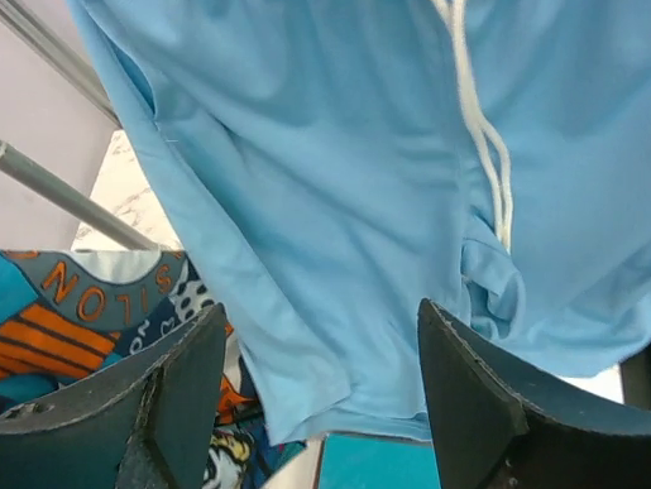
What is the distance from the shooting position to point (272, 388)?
0.401m

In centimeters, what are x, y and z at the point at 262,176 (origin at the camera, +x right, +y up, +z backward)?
(-4.2, 4.5, -33.2)

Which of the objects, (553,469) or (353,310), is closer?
(553,469)

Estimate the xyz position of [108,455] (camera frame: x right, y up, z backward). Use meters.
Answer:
(-0.031, -0.030, -0.070)

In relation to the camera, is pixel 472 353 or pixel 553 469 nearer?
pixel 553 469

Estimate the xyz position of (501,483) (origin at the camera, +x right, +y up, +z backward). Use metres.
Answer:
(0.028, -0.038, -0.078)

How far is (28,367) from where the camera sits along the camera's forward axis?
0.277 metres

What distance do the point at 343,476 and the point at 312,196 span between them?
24.3cm

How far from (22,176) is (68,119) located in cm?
37.0

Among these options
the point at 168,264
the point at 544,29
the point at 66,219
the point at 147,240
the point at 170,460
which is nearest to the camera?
the point at 170,460

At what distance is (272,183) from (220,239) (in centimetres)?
5.1

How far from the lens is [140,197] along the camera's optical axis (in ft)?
2.420

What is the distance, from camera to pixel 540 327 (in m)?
0.419

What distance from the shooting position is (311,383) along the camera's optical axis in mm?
407

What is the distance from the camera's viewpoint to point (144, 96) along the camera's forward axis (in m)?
0.303

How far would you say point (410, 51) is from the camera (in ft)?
0.845

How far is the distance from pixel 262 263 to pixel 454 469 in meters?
0.272

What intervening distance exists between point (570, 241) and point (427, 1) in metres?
0.204

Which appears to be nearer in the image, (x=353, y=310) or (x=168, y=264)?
(x=168, y=264)

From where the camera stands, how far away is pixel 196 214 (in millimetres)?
327

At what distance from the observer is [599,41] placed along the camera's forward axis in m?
0.254

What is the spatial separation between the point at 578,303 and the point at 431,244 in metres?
0.148

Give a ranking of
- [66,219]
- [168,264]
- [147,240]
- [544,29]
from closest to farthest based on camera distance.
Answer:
1. [544,29]
2. [168,264]
3. [147,240]
4. [66,219]
